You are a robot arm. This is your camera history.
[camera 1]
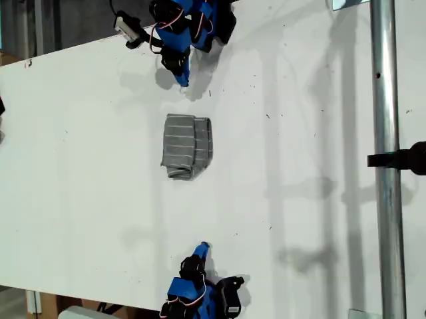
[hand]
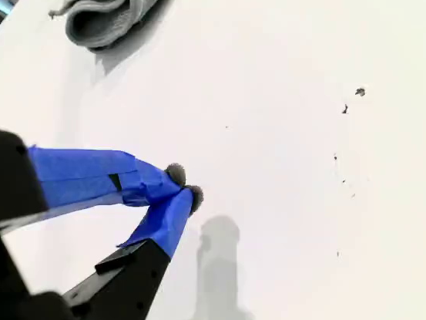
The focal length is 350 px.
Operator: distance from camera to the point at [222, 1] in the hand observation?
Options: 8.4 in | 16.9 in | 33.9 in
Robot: 8.4 in
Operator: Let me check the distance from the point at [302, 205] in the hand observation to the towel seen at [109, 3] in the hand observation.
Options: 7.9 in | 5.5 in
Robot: 7.9 in
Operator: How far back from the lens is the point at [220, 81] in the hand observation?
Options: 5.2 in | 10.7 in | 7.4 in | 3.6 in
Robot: 7.4 in
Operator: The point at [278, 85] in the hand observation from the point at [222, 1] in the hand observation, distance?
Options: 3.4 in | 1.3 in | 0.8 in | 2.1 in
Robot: 3.4 in
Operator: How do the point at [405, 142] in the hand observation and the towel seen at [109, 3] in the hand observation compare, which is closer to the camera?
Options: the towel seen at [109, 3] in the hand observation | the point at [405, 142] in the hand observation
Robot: the point at [405, 142] in the hand observation
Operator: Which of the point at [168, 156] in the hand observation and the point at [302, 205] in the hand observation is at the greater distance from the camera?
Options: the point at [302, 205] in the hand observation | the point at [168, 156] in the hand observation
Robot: the point at [168, 156] in the hand observation
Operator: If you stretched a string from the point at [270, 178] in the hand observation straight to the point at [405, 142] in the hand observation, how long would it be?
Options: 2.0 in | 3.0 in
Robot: 2.0 in
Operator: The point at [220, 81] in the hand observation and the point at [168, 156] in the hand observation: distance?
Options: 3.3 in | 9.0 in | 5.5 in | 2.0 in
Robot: 2.0 in
